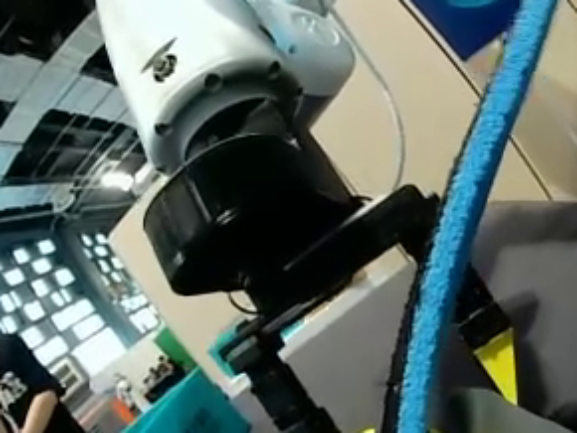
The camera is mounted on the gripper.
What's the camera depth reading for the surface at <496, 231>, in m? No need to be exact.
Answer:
About 0.6m
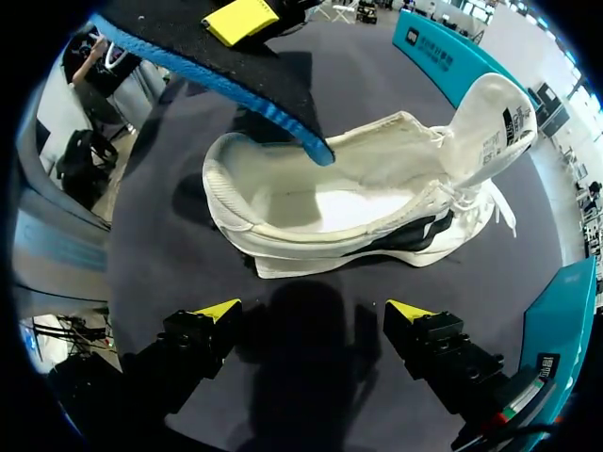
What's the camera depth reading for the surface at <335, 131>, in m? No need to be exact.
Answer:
About 0.2m
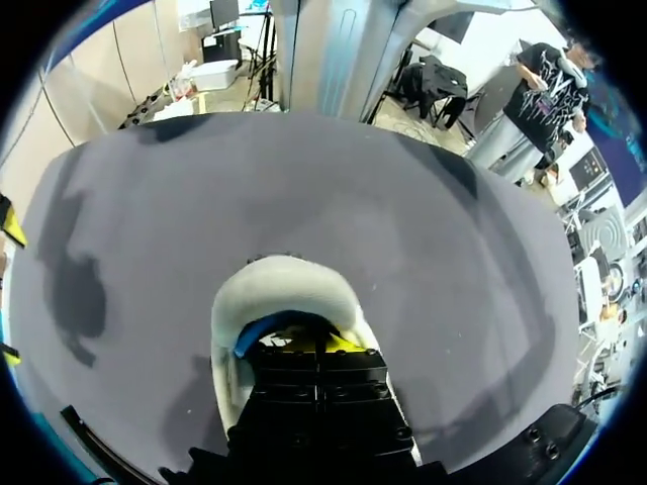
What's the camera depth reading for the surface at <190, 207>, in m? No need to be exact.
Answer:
About 0.2m
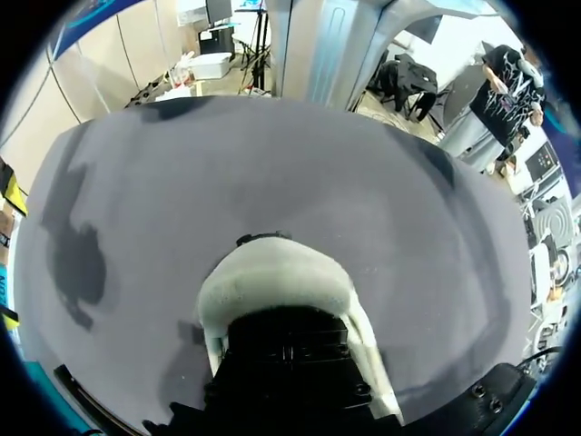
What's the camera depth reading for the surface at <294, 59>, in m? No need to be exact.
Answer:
About 0.4m
